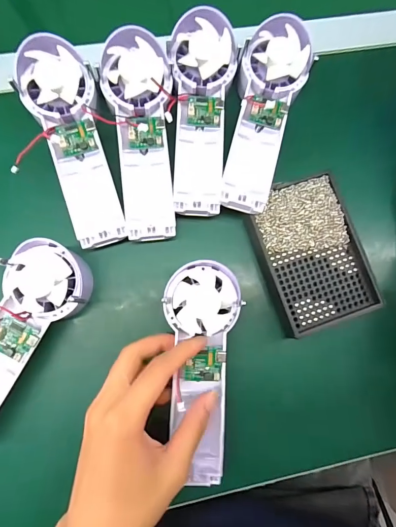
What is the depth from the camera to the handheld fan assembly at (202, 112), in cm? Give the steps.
Edges: (204, 6), (204, 217)
Real size parallel to the image plane ≈ 18.6 cm
Size in the image = 217 - 6 = 211 px
Focal length ≈ 320 px
Distance from the camera = focal length * real size / size in the image = 320 * 18.6 / 211 = 28.2 cm
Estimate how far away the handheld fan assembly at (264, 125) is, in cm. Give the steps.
Edges: (292, 13), (226, 207)
Real size parallel to the image plane ≈ 18.3 cm
Size in the image = sqrt((292 - 226)^2 + (207 - 13)^2) = 205 px
Distance from the camera = focal length * real size / size in the image = 320 * 18.3 / 205 = 28.6 cm
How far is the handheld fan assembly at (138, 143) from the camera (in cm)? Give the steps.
Edges: (133, 25), (140, 242)
Real size parallel to the image plane ≈ 19.2 cm
Size in the image = sqrt((140 - 133)^2 + (242 - 25)^2) = 217 px
Distance from the camera = focal length * real size / size in the image = 320 * 19.2 / 217 = 28.3 cm
